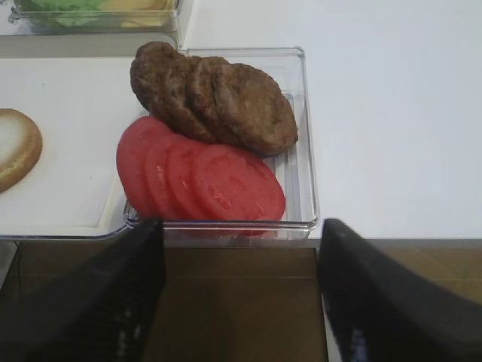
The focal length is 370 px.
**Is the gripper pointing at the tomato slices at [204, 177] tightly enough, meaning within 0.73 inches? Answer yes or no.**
no

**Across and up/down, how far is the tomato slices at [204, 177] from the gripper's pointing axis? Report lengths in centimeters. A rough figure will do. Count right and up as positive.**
(-3, -4)

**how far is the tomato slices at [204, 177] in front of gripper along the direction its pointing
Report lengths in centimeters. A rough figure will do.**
15

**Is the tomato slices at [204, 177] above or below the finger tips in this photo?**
above

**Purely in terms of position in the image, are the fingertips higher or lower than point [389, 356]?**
higher

